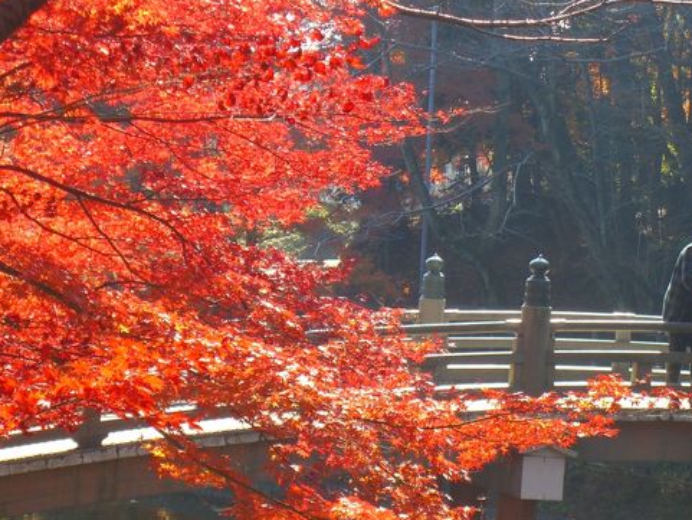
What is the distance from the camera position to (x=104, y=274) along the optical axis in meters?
15.9

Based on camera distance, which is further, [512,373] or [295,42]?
[512,373]

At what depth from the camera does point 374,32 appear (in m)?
49.6

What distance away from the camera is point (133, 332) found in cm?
1257

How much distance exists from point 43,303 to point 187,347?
115 cm

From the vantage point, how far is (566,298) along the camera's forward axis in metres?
53.6

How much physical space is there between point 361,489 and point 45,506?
3.11 metres

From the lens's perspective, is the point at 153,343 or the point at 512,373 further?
the point at 512,373

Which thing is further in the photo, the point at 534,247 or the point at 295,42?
the point at 534,247

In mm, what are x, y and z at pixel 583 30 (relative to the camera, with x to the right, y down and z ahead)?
(4423, -4263, 49389)

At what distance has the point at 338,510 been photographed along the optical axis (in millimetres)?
14412

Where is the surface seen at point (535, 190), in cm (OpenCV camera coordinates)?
(392, -143, 5469)

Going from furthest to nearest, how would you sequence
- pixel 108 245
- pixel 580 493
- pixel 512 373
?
pixel 580 493
pixel 512 373
pixel 108 245

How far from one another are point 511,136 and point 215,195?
123ft

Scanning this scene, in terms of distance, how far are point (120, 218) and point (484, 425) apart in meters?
3.29

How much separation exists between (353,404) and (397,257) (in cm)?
4179

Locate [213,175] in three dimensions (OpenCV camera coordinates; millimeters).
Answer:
(-789, -506, 15820)

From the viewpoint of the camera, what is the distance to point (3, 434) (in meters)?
12.4

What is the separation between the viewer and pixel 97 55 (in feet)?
39.2

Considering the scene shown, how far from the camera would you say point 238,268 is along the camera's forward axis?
14767 mm

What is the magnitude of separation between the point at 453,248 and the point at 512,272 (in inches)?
51.7

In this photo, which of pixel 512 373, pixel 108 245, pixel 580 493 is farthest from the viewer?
pixel 580 493

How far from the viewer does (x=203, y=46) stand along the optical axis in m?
12.8
